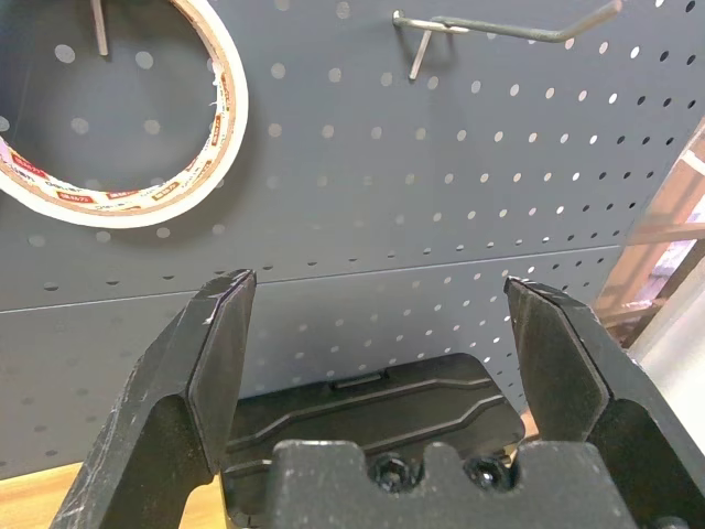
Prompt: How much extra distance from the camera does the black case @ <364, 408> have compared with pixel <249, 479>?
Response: Around 4.9 cm deeper.

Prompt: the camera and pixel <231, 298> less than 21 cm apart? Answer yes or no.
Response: Yes.

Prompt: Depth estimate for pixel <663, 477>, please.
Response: Close to 6.9 cm.

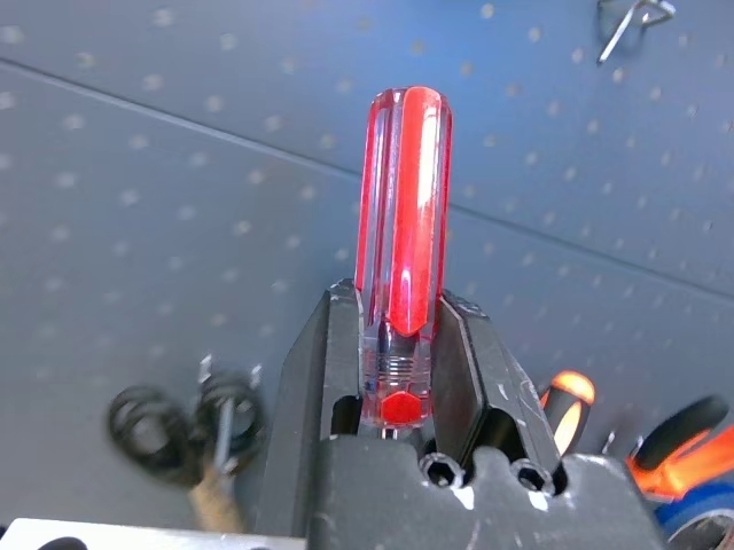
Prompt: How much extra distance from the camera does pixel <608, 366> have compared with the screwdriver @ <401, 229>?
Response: Around 16.5 cm deeper.

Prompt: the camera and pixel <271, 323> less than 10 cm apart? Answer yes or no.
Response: No.

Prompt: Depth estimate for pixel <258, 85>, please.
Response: Close to 19.1 cm.

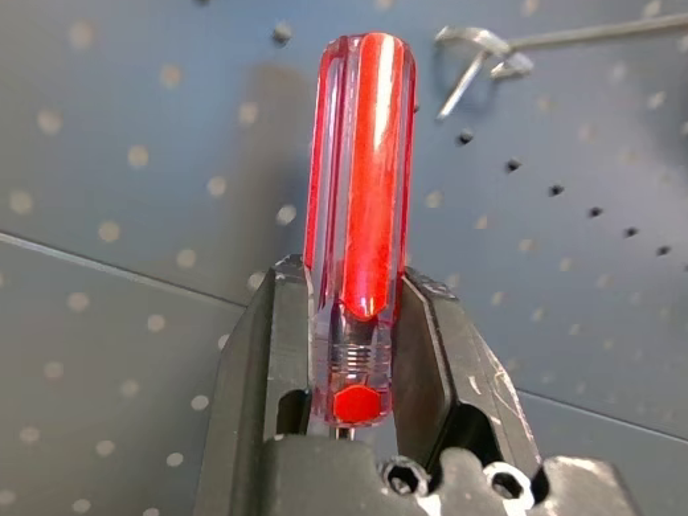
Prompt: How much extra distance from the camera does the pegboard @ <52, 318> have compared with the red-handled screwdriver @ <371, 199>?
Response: Around 4.5 cm deeper.

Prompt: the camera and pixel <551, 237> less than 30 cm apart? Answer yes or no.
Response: Yes.

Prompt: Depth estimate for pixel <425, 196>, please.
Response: Close to 19.9 cm.

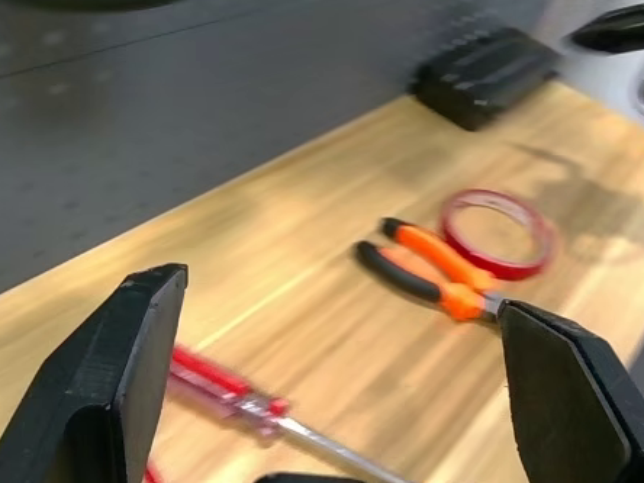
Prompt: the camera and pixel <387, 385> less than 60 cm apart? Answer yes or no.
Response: Yes.

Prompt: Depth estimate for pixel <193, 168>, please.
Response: Close to 38.0 cm.

